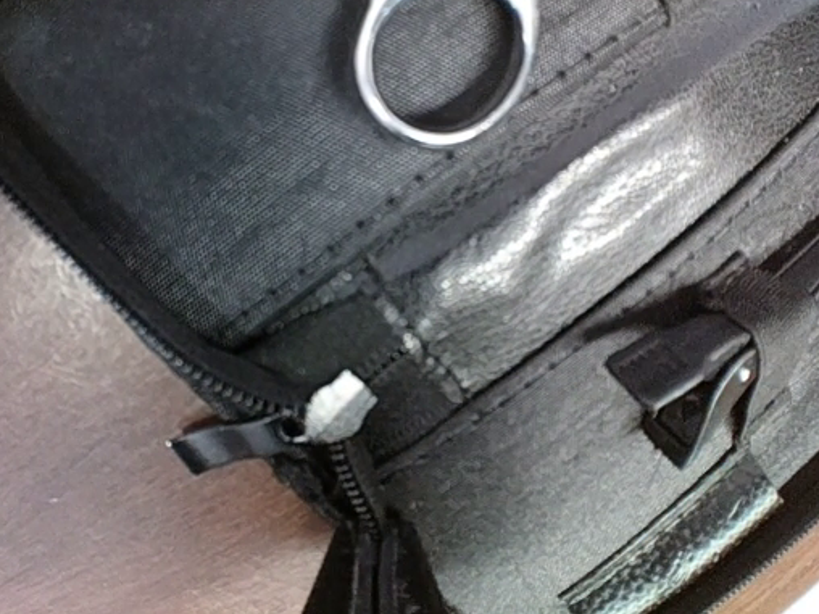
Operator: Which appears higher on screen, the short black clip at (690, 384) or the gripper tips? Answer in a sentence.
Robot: The short black clip at (690, 384) is higher in the picture.
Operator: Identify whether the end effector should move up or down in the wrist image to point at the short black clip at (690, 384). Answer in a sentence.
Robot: For pointing at the short black clip at (690, 384), the required shift in the wrist image is up.
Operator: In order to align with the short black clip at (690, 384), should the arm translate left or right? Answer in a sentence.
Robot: To reach the short black clip at (690, 384), the hand has to go right.
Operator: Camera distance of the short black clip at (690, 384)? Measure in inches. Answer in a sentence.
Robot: The z-distance from the camera to the short black clip at (690, 384) is 3.0 inches.
